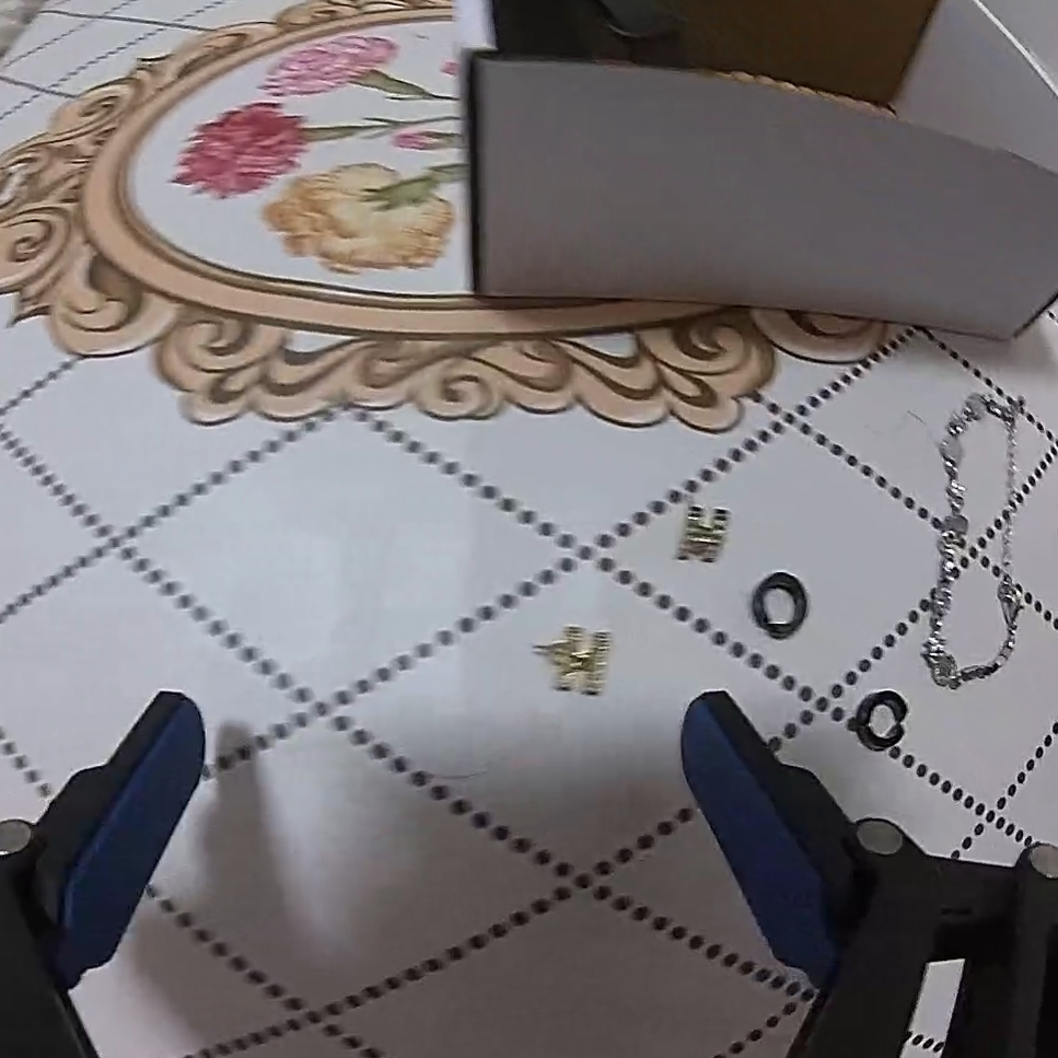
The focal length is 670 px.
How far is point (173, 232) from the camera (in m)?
0.175
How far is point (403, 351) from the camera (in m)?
0.156
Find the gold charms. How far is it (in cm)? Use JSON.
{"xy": [581, 654], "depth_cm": 13.1}
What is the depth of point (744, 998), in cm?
10.3
